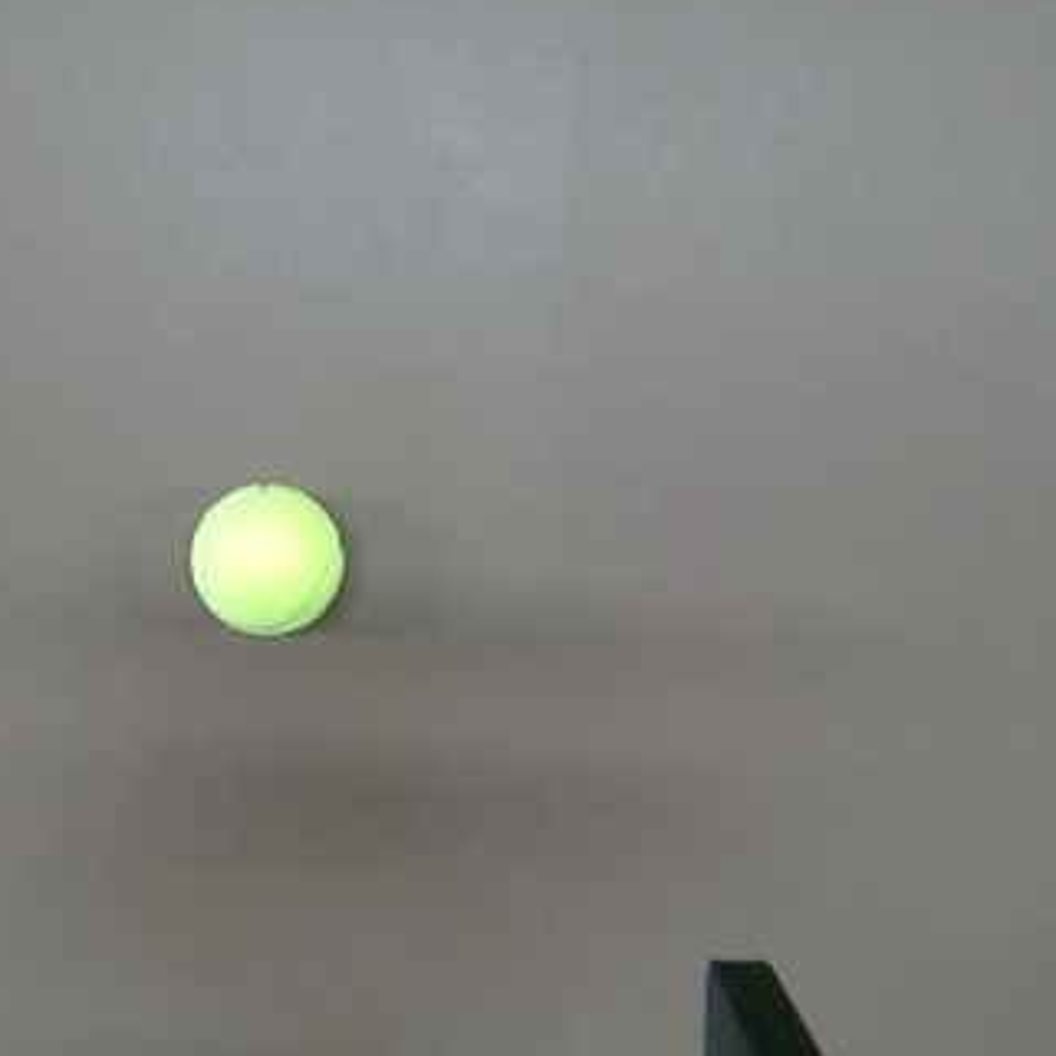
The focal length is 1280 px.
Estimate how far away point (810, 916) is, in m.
0.60
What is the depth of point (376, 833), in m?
0.60
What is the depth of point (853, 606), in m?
0.58
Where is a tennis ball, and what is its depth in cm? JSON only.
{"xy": [268, 554], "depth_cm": 53.6}
